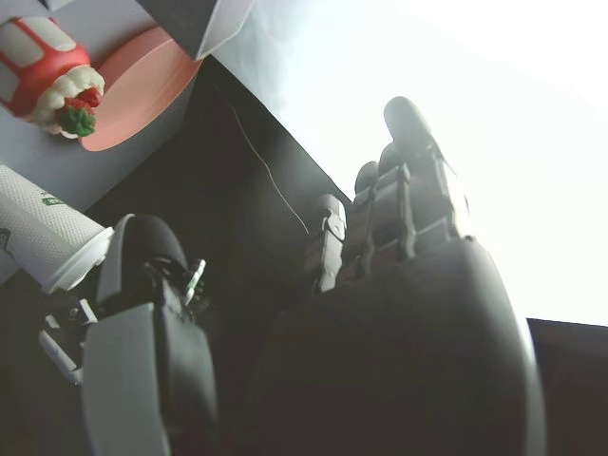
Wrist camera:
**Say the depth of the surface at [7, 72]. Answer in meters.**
0.175 m

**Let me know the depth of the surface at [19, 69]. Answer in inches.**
6.9 in

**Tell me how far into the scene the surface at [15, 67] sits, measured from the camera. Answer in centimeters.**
17.4 cm

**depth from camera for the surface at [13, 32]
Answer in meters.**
0.172 m

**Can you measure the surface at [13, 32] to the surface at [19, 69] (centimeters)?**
2.1 cm

